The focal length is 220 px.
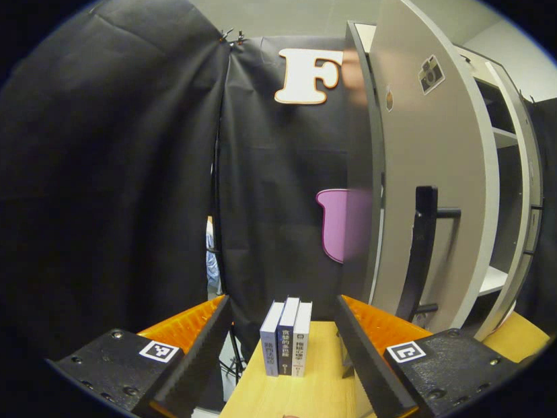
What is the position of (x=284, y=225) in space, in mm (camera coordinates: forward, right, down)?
(717, 19, 61)

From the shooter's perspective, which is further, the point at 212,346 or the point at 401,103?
the point at 401,103

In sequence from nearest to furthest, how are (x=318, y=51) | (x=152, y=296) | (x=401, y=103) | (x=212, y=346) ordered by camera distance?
(x=212, y=346) → (x=401, y=103) → (x=152, y=296) → (x=318, y=51)

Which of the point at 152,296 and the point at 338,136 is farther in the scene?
the point at 338,136

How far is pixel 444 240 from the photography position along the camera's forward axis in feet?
0.507

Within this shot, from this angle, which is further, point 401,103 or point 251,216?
point 251,216

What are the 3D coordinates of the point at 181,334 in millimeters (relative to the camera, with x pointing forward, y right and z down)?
(87, -51, 76)

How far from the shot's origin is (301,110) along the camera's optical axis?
0.653 metres

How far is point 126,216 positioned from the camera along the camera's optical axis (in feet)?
1.348

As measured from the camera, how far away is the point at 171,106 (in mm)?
468

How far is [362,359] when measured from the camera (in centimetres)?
7.3

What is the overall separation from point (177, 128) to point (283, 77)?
43.0 centimetres

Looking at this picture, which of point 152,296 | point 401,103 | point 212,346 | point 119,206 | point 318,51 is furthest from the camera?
point 318,51

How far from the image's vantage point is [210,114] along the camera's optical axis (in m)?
0.617

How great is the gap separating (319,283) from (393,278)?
19.27 inches

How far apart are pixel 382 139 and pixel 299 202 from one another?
1.357 ft

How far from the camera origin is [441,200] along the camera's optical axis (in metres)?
0.166

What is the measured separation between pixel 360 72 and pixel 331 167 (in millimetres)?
373

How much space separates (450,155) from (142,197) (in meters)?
0.578

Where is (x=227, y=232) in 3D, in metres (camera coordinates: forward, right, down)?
(0.700, -0.170, 0.089)

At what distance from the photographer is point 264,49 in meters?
0.641

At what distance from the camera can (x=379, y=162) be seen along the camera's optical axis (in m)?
0.320

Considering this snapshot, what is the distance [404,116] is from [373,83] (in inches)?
5.90
